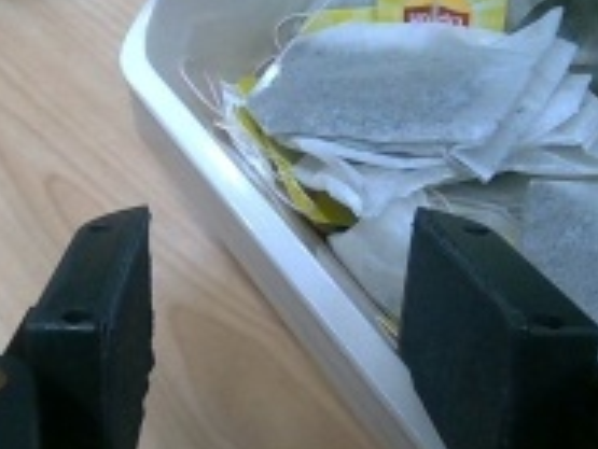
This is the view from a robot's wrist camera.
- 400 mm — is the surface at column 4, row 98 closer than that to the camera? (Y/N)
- Y.
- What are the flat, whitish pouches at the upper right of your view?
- Tea bags
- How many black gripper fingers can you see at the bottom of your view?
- You can see two black gripper fingers.
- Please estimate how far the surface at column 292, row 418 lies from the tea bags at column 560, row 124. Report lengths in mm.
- The Euclidean distance from the surface at column 292, row 418 to the tea bags at column 560, row 124 measures 99 mm.
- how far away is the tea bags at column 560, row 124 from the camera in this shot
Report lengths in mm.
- The camera is separated from the tea bags at column 560, row 124 by 185 mm.
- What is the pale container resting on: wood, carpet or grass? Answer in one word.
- Wood
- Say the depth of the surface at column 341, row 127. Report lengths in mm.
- The picture puts the surface at column 341, row 127 at a depth of 175 mm.
